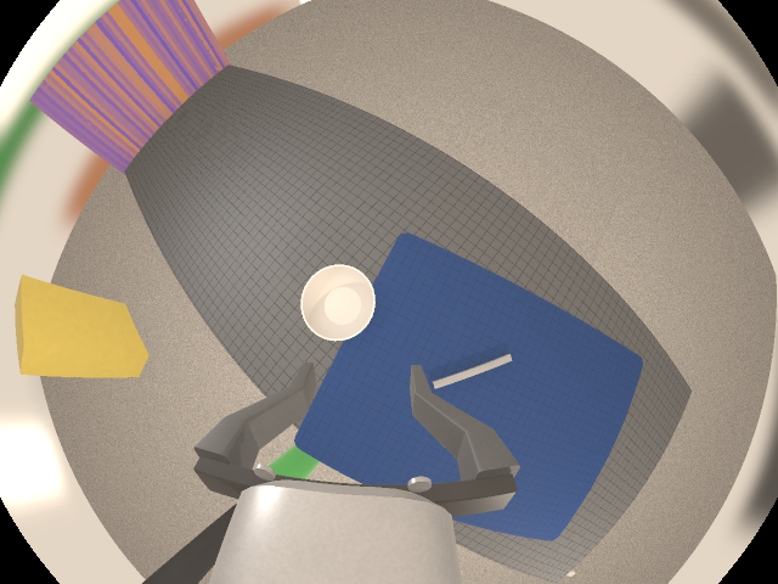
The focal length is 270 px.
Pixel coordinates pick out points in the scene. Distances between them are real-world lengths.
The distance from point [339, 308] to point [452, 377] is 22.4 centimeters.
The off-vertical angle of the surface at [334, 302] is 89°.
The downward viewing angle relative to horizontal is 78°.
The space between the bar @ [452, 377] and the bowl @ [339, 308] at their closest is 14.2 centimeters.
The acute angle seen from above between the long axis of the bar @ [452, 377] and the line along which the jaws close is 17°.
